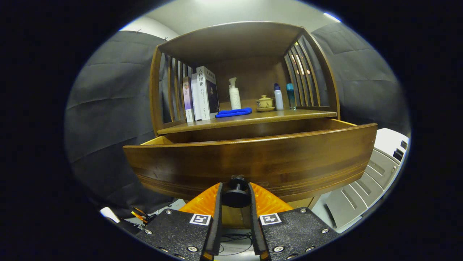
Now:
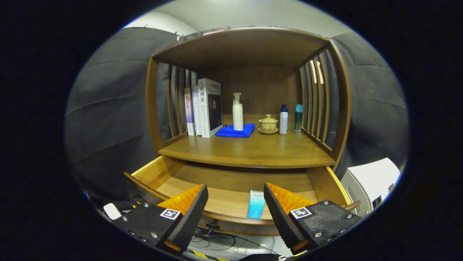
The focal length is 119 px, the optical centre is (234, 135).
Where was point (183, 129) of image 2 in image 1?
[182, 116]
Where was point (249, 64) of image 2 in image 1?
[239, 56]
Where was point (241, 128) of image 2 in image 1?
[239, 108]
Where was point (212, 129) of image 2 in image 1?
[211, 112]
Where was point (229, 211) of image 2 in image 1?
hidden
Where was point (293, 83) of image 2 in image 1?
[280, 70]
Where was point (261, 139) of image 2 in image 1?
[261, 114]
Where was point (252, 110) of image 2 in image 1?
[247, 95]
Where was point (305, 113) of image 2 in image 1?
[296, 92]
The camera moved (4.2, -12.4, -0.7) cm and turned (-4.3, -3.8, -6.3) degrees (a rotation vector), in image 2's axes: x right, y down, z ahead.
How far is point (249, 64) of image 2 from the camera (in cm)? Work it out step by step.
Match in image 1: (239, 56)
Lens distortion: too large to triangulate
Depth by eye ≈ 45.9 cm
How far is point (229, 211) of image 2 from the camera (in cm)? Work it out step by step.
Match in image 1: hidden, so can't triangulate
Depth by eye ≈ 23.2 cm
